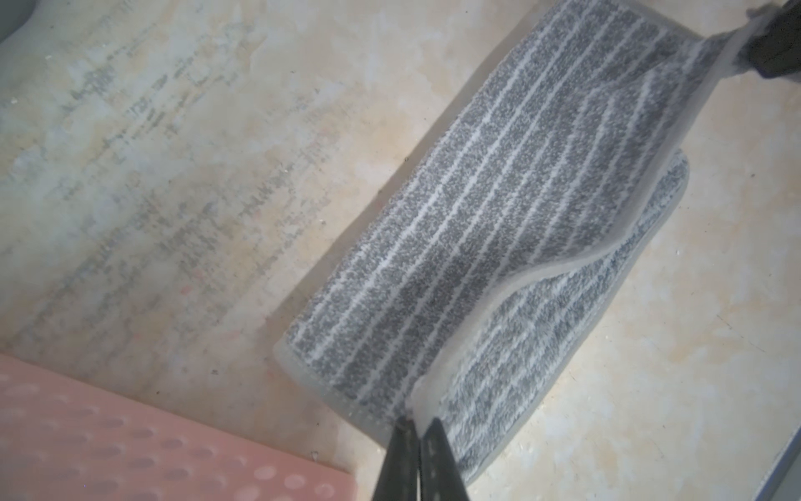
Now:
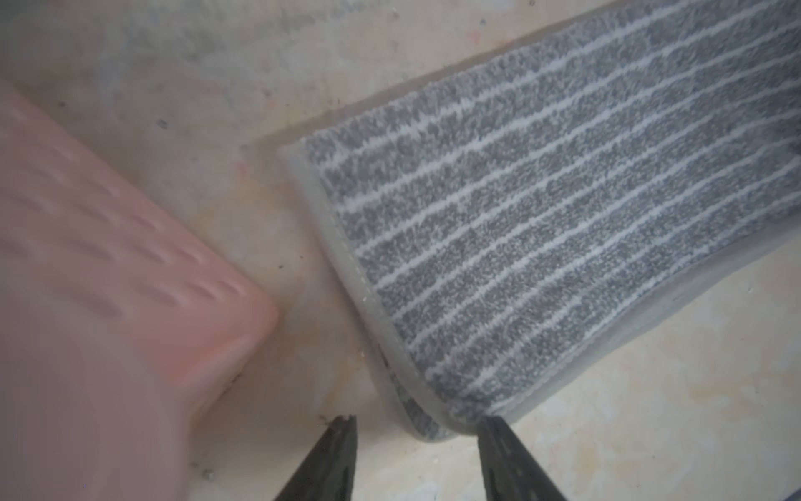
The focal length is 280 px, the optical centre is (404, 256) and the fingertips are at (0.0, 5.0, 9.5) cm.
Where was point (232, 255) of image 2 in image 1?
[283, 436]
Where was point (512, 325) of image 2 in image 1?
[493, 388]
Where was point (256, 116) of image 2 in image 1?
[266, 335]
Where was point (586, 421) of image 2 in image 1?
[590, 425]
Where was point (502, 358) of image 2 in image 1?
[493, 415]
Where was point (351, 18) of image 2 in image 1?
[298, 241]
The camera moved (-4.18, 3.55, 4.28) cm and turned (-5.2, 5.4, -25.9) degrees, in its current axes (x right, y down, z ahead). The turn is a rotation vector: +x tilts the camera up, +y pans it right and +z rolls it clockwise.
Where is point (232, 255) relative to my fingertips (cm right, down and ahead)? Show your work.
In image 1: (283, 436)
Lens distortion: small, but non-square pixels can throw off triangulation
Estimated depth: about 10.4 cm
Right of the camera = (x - centre x) * depth / focal length = (232 - 404) * 10.4 / 280 = -6.4 cm
Down from the camera = (y - centre y) * depth / focal length = (255 - 256) * 10.4 / 280 = 0.0 cm
Offset = (right, down, depth) - fingertips = (-6.4, 0.0, 10.4) - (0.0, 5.0, 9.5) = (-6.4, -5.0, 0.9) cm
If I closed now, would that point be between the fingertips? no
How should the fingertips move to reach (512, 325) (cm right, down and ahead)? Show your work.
In image 1: (493, 388)
Lens distortion: small
Corrected for the turn = (493, 388) rotated by (5.2, -5.4, 25.9) degrees = (406, 375)
Parallax in x = 406 - 512 = -106 px
Pixels from centre = 406 - 404 = 2 px
Depth = (focal length * move right - pixels from centre * move ahead) / parallax = (280 * (-4.18) - 2 * 4.28) / (-106) = (-1170.4 - 8.56) / (-106) = -1178.96 / (-106) = 11.1 cm
Right of the camera: about 4.3 cm
Down from the camera: about 2.5 cm
Offset = (right, down, depth) - fingertips = (4.3, 2.5, 11.1) - (0.0, 5.0, 9.5) = (4.3, -2.5, 1.6) cm
If I closed now, would that point be between the fingertips? no
